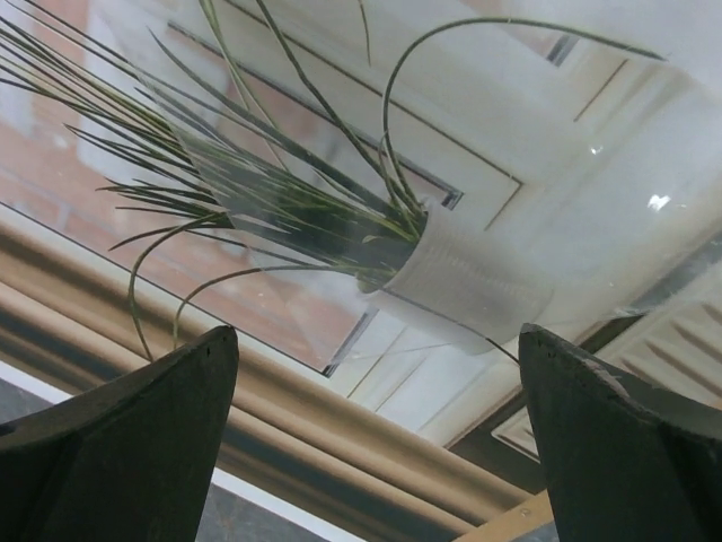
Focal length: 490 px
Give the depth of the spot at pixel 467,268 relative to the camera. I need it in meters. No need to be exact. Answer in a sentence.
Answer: The spot at pixel 467,268 lies at roughly 0.15 m from the camera.
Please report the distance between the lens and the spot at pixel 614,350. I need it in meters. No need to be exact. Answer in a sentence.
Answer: Seen from the camera, the spot at pixel 614,350 lies at a depth of 0.15 m.
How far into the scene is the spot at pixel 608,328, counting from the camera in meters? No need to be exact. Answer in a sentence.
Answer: The z-distance from the camera to the spot at pixel 608,328 is 0.15 m.
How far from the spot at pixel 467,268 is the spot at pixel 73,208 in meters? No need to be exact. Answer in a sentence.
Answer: The actual distance between the spot at pixel 73,208 and the spot at pixel 467,268 is close to 0.14 m.
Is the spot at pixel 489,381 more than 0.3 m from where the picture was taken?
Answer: No
